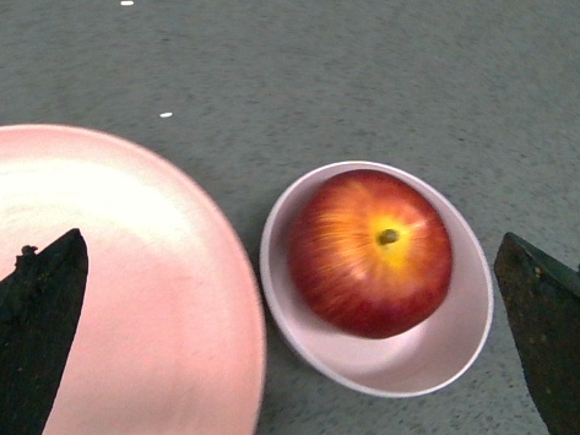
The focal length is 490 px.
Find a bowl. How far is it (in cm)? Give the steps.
Position in the image: (416, 362)
Edges: (286, 190), (465, 370)
Size in the image = √((465 - 286)² + (370 - 190)²) = 254 px
True size ≈ 11.7 cm
Distance from the camera = focal length × true size / size in the image = 490 × 11.7 / 254 = 22.6 cm
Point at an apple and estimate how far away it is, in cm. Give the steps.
Position in the image: (369, 262)
Edges: (305, 208), (439, 305)
Size in the image = √((439 - 305)² + (305 - 208)²) = 165 px
True size ≈ 7.3 cm
Distance from the camera = focal length × true size / size in the image = 490 × 7.3 / 165 = 21.7 cm
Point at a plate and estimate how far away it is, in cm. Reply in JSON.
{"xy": [164, 368], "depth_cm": 23.6}
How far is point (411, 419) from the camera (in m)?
0.253
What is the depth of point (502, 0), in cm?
46.6
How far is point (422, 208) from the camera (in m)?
0.230
